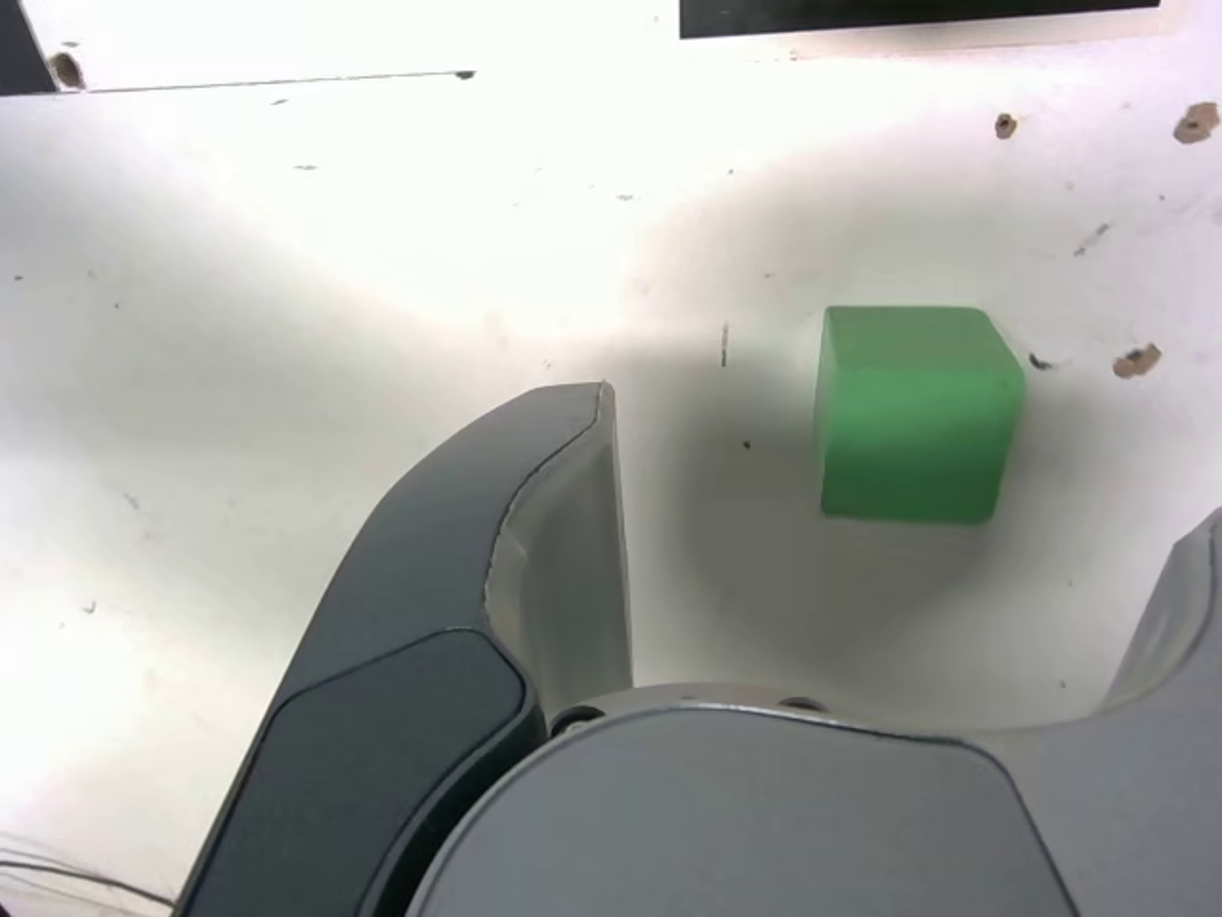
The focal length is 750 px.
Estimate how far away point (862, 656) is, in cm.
25.7
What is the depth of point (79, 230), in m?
0.223
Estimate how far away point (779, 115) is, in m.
0.174
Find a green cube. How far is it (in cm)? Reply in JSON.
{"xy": [915, 411], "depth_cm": 16.1}
